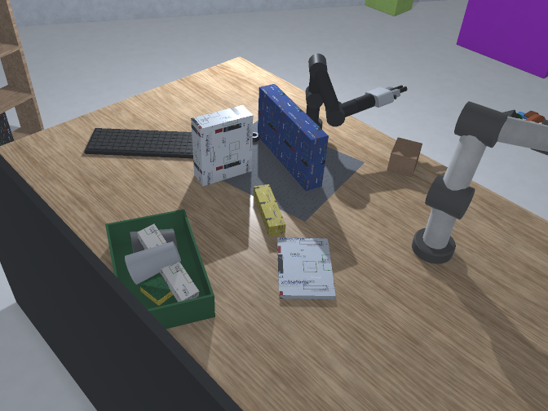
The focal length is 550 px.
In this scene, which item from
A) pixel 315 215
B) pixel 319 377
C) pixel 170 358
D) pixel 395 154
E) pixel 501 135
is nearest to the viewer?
pixel 170 358

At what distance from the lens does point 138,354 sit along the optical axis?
106.8cm

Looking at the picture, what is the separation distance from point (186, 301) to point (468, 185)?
70.2 cm

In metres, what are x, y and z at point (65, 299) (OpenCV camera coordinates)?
(-0.522, 0.236, 1.362)

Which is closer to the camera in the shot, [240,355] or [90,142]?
[240,355]

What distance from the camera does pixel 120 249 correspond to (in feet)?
4.547

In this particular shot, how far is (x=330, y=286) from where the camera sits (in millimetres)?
1316

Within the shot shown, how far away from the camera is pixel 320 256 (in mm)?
1390

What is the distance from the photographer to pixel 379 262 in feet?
4.595

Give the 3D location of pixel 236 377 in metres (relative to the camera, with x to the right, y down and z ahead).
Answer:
(-0.077, 0.357, 1.132)

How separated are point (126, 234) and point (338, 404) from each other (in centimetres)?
66.6

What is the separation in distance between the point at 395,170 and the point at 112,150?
875mm

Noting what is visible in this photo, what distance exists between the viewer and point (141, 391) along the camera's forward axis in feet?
3.893

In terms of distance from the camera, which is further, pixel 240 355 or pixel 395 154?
pixel 395 154

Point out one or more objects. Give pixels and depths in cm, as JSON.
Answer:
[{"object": "box", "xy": [222, 144], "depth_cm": 154.0}]

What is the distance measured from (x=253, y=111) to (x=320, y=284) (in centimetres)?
82.1

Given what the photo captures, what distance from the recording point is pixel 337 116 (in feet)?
5.406

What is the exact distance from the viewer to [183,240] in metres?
1.424
